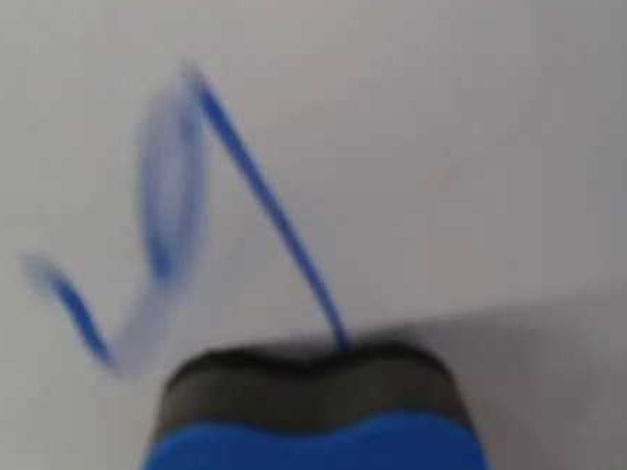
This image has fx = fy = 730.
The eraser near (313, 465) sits 78 mm from the camera.
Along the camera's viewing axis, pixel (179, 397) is 86 mm out.
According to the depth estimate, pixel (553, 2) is 86 mm from the camera.
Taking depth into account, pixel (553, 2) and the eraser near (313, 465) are 63 mm apart.
